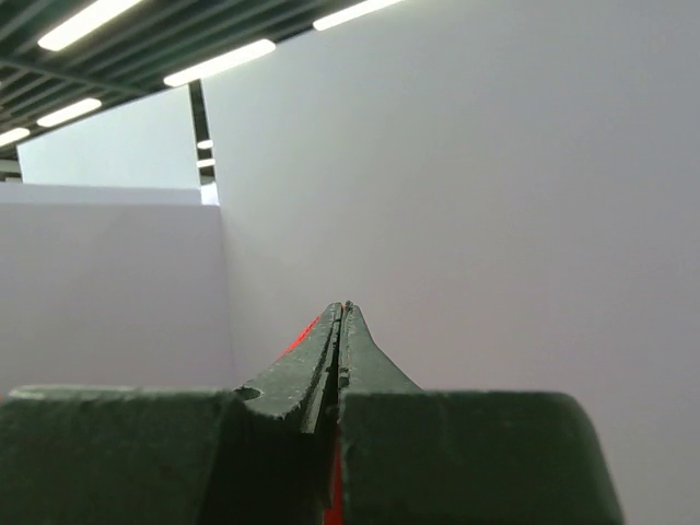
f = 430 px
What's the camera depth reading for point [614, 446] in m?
0.624
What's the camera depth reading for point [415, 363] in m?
0.799
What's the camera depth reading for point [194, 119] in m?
1.024
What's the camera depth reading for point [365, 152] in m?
0.797
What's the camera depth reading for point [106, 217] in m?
0.878
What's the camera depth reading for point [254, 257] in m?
1.014
